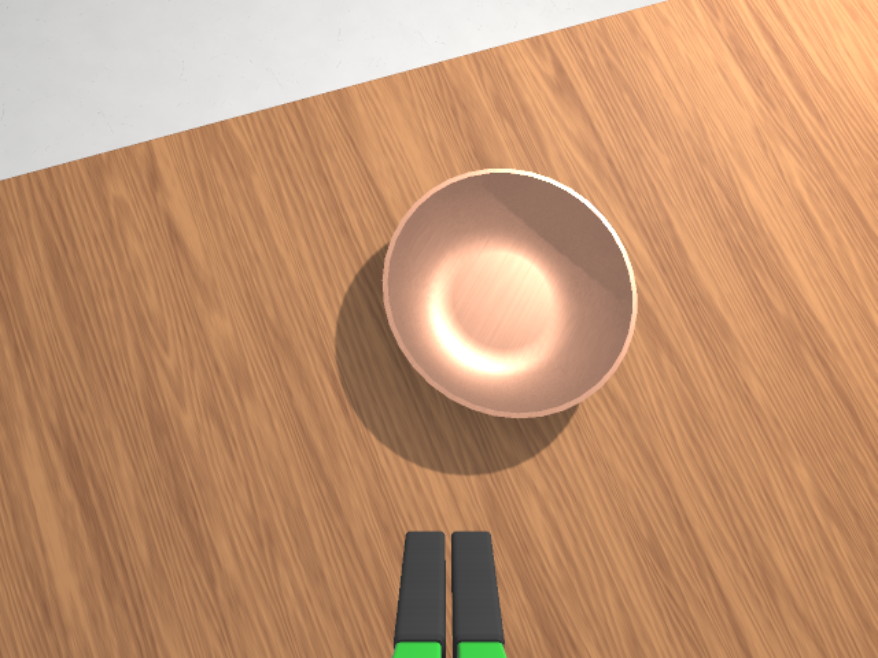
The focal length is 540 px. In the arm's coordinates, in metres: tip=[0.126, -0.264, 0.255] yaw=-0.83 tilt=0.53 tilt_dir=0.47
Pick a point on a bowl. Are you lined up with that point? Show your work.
Bowl: pixel (509, 292)
Where the gripper would land: (389, 490)
Gap right in the image ≈ 0.076 m
Gap up in the image ≈ 0.123 m
Image right, in the arm's axes = (cos(yaw), sin(yaw)) = (cos(-0.83), sin(-0.83)) = (0.675, -0.738)
Image up, in the arm's axes = (-sin(yaw), cos(yaw)) = (0.738, 0.675)
Move = gap right × image right + gap up × image up = 0.076 × (0.675, -0.738) + 0.123 × (0.738, 0.675) = (0.142, 0.027) m
Target = tip + move = (0.126, -0.264) + (0.142, 0.027) = (0.268, -0.237) m
Distance to move = √(0.142² + 0.027²) = 0.145 m
Lined up (within 0.02 m)? 0.145 ≥ 0.02, so no
